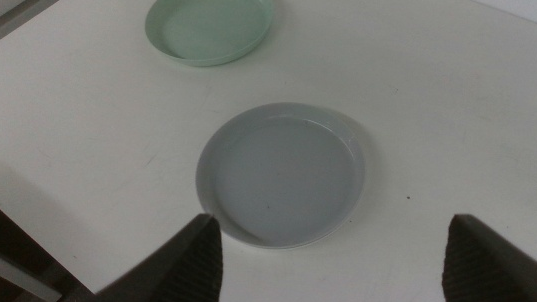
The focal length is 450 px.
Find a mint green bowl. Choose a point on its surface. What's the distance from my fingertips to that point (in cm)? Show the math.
Where the fingertips would meet: at (331, 248), depth ≈ 11.9 cm
Mint green bowl: at (208, 19), depth ≈ 66.9 cm
Ahead = object depth - fingertip depth = 66.9 - 11.9 = 55.0 cm
Right of the fingertips ≈ -14.8 cm
Down from the fingertips ≈ -19.0 cm
Distance = √(ahead² + right² + down²) = √(55.0² + (-14.8)² + (-19.0)²) = 60.0 cm
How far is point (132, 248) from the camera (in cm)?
46.5
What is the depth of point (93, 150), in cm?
54.6
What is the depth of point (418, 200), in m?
0.47
